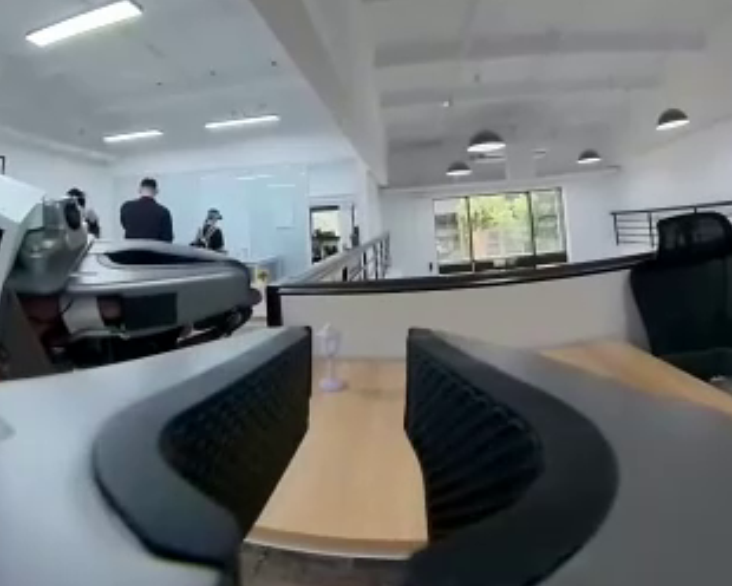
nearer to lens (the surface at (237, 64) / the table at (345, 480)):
The table at (345, 480)
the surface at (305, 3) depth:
3.9 feet
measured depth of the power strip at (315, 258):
Not in this picture
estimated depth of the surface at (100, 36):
9.7 feet
